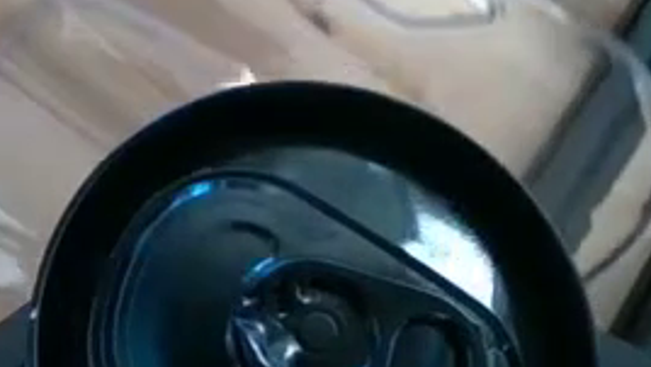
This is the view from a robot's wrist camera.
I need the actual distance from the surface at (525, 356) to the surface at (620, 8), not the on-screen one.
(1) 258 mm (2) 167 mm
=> (1)
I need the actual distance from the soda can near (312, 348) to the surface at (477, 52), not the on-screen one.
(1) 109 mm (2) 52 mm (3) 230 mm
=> (3)
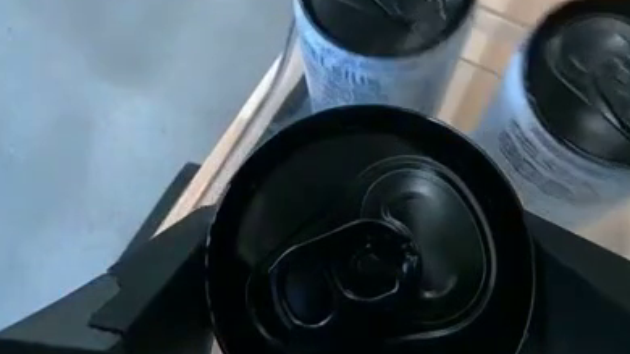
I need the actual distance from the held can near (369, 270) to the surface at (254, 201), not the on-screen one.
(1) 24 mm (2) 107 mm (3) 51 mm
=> (1)
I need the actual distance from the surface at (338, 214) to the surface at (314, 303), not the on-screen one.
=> 15 mm.
